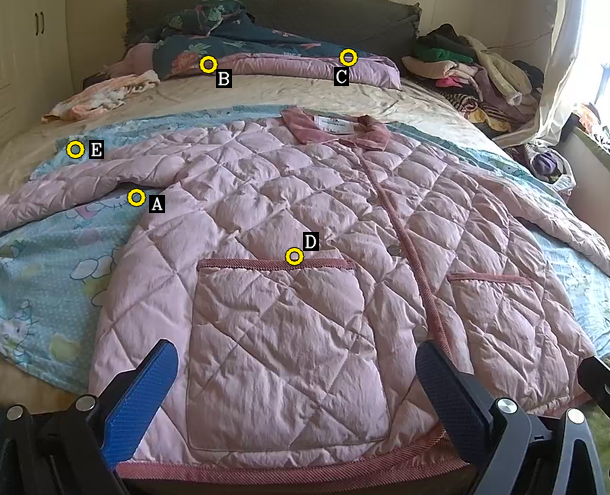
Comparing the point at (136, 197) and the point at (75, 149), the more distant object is the point at (75, 149).
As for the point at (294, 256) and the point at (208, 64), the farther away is the point at (208, 64).
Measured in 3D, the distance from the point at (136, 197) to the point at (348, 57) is 128.6cm.
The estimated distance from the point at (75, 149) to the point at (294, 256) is 59.9cm.
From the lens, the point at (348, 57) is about 119.6cm away.
